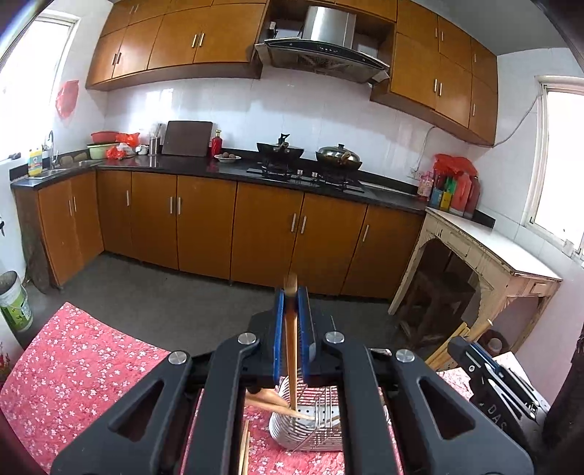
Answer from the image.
Does the width of the kitchen cabinets located at x=255, y=226 exceed 2 feet? True or false?
false
How far does the kitchen cabinets located at x=255, y=226 lie from the point of view of this shot? Answer in a sentence.
The distance from the camera to the kitchen cabinets located at x=255, y=226 is 4.3 feet.
